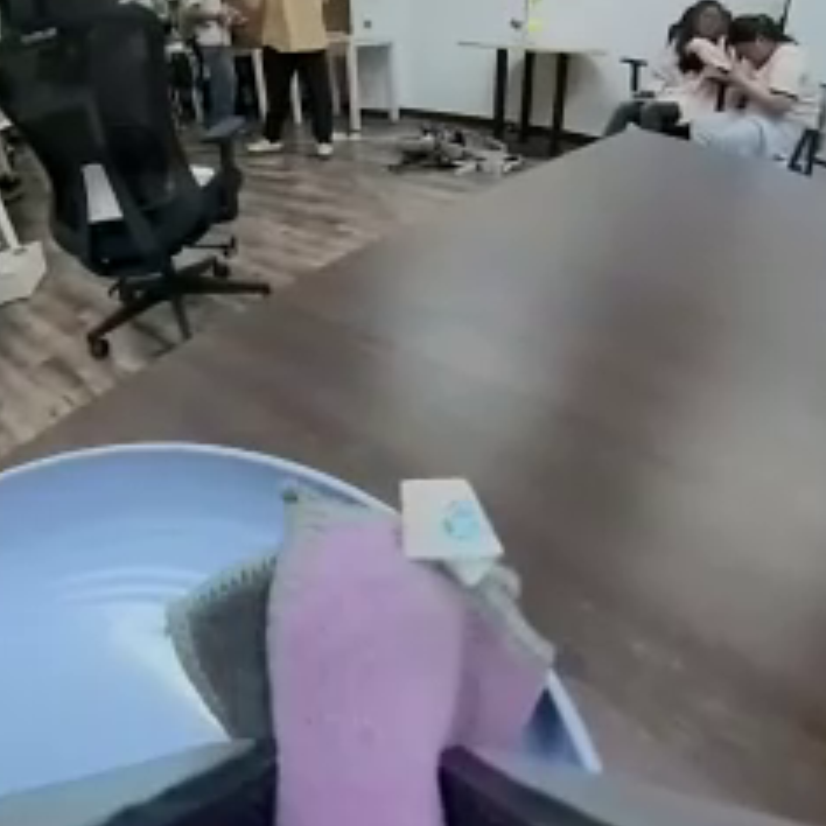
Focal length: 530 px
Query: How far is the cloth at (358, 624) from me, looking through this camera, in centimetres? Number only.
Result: 11
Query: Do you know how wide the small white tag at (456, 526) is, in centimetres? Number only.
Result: 2
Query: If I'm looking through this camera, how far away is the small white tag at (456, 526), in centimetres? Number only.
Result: 12
